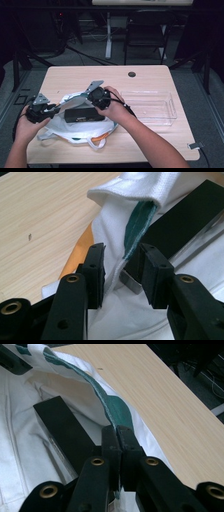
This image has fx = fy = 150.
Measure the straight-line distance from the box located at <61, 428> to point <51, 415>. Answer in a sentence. My estimate is 1.1 inches.
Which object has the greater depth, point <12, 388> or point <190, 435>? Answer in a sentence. Point <190, 435> is deeper.
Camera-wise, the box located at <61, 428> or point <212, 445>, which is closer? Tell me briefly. Should be the box located at <61, 428>.
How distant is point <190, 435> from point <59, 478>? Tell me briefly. Best guess: 12.2 inches.
